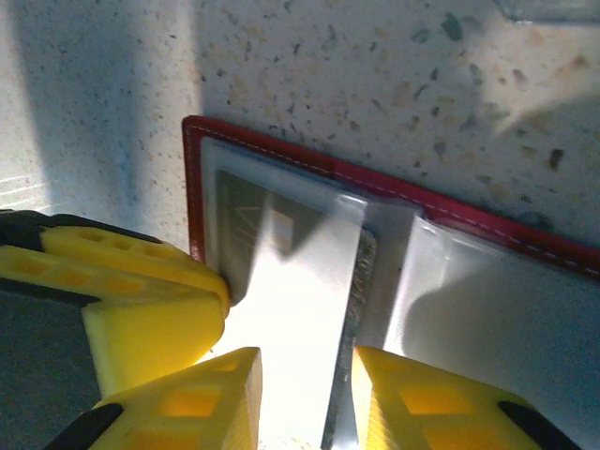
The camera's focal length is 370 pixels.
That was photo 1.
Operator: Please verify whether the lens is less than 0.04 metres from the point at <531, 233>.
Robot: No
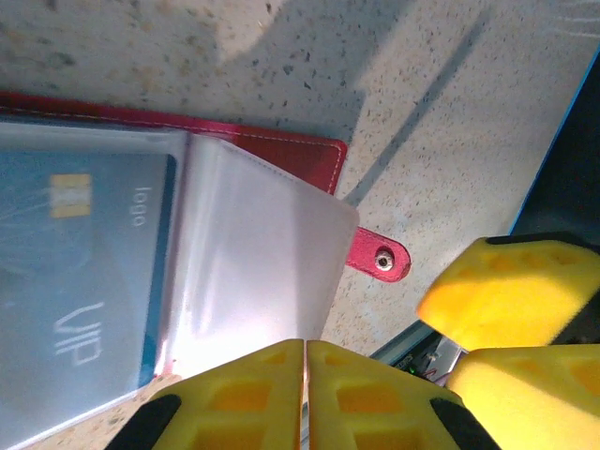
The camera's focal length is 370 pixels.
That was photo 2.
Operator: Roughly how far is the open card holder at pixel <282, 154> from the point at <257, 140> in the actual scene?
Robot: Close to 0.015 metres.
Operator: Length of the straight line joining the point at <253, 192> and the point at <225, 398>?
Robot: Roughly 0.053 metres in a straight line.
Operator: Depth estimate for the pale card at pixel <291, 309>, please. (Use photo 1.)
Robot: The depth is 0.112 metres.
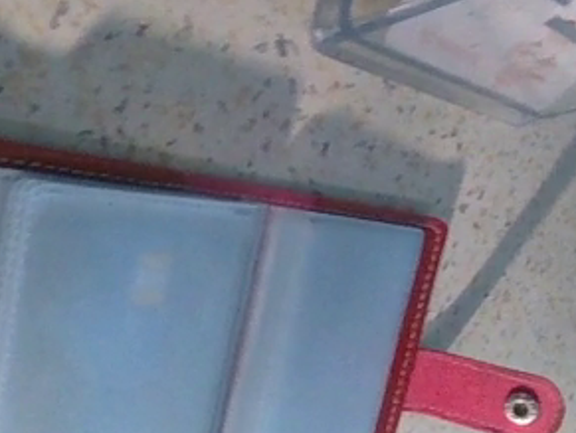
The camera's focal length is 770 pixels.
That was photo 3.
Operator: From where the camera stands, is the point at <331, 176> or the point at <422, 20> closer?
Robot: Looks like the point at <422, 20>.
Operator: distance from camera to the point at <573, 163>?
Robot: Roughly 0.294 metres.
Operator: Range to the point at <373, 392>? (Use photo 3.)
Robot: Roughly 0.218 metres from the viewpoint.
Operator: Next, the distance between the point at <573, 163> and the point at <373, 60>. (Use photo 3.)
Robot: roughly 0.138 metres
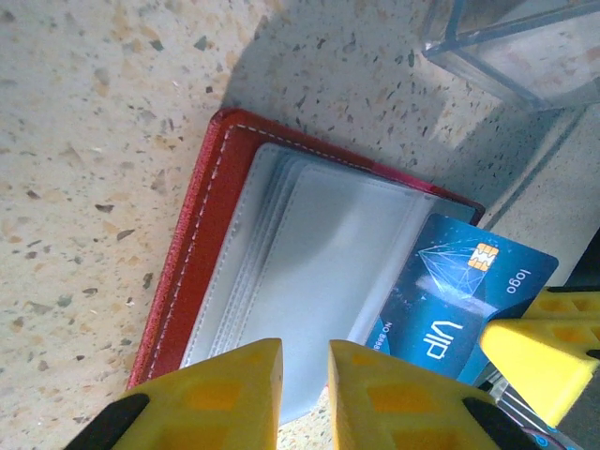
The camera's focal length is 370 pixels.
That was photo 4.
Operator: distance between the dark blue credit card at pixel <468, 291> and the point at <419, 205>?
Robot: I get 0.047 metres.
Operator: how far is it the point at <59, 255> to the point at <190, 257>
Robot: approx 0.026 metres
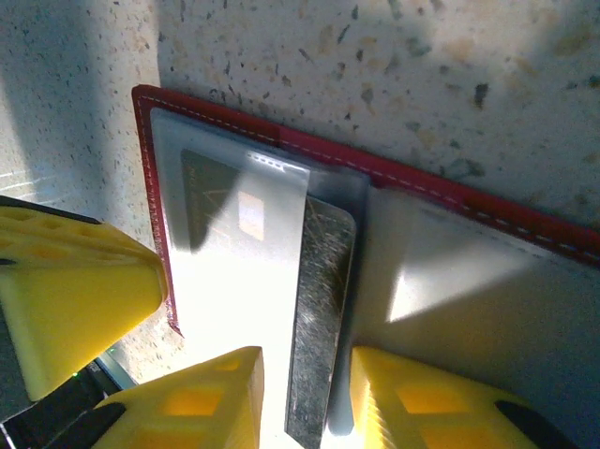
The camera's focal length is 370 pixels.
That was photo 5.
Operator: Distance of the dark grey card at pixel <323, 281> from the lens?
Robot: About 0.082 metres from the camera.
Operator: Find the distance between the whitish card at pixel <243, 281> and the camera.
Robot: It's 0.104 metres away.
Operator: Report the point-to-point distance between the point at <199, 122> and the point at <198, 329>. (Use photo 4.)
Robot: Around 0.053 metres.
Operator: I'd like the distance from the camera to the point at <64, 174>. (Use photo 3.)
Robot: About 0.134 metres.
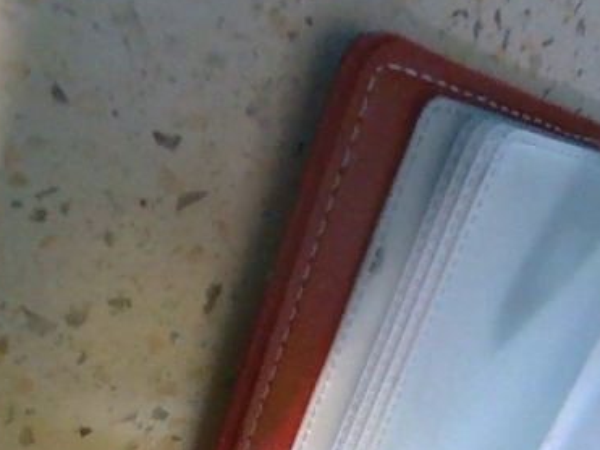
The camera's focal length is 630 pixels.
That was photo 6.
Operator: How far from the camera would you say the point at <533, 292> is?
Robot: It's roughly 0.101 metres from the lens.
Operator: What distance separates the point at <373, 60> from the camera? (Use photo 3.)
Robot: The depth is 0.187 metres.
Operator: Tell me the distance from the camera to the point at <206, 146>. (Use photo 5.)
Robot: That's 0.093 metres.
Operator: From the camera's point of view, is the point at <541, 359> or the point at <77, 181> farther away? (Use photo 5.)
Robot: The point at <77, 181> is farther.
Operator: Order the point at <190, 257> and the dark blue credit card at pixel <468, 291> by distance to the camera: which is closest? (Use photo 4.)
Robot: Should be the point at <190, 257>.
